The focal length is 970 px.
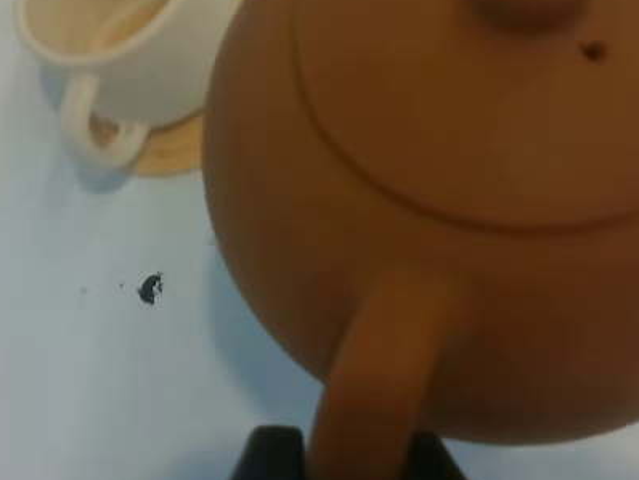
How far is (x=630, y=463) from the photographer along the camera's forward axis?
20.8cm

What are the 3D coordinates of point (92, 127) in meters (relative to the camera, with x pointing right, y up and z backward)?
(-0.065, 0.032, -0.281)

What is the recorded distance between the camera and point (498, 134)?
4.35 inches

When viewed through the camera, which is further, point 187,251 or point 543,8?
point 187,251

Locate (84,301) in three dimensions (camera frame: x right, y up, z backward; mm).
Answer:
(-65, -17, -269)

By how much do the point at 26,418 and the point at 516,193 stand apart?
188mm

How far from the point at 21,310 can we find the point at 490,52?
19.8 cm

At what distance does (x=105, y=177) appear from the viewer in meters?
0.283

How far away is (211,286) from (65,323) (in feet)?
0.143

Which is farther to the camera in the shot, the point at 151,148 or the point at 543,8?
the point at 151,148

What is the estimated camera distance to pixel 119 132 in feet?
0.894

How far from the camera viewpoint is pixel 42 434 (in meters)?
0.257

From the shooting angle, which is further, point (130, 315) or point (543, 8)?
point (130, 315)

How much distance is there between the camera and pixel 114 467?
0.810 ft

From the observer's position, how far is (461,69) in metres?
0.111

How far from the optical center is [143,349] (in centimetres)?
25.7
